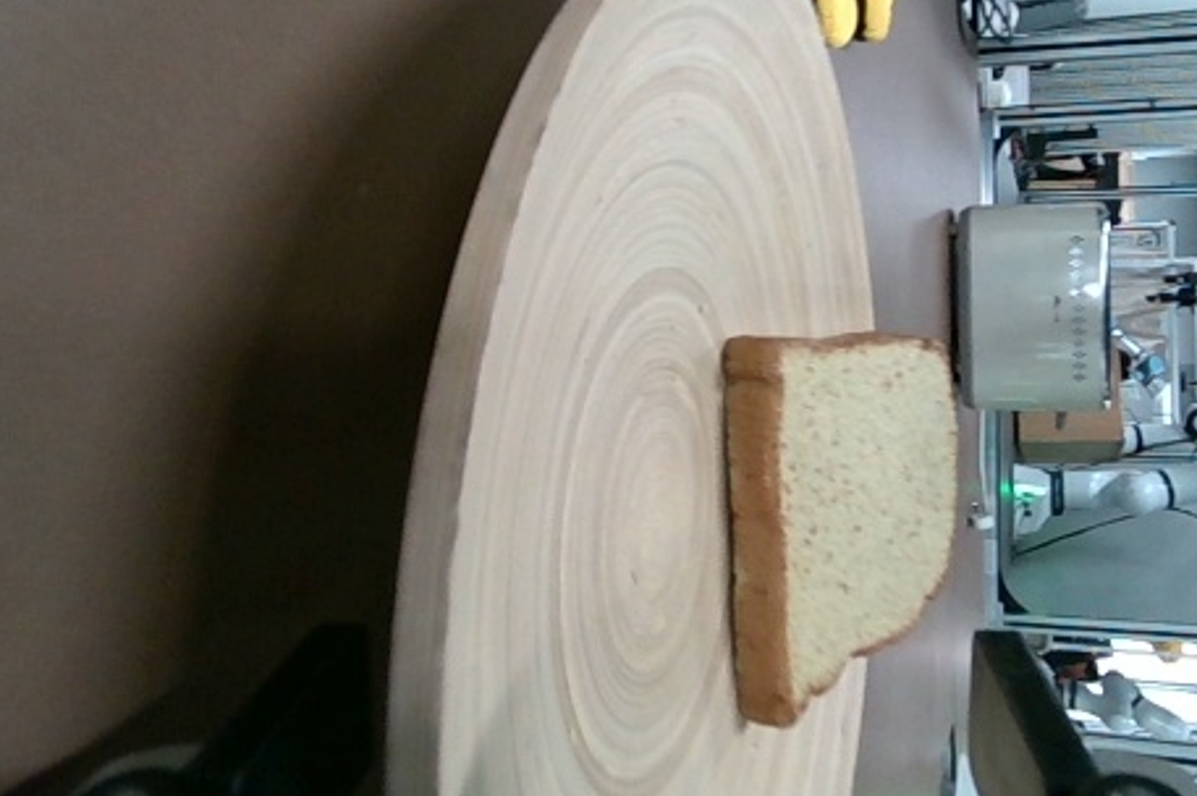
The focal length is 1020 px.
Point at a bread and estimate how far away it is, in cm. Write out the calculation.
Position in the image: (847, 506)
Edges: (838, 336), (846, 664)
Span in the image = √((846 - 838)² + (664 - 336)²) = 328 px
Real span ≈ 10.7 cm
Depth = focal length · real span / span in the image = 1020 · 10.7 / 328 = 33.3 cm
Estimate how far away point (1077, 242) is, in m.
1.135
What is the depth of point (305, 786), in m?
0.128
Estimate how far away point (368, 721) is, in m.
0.150
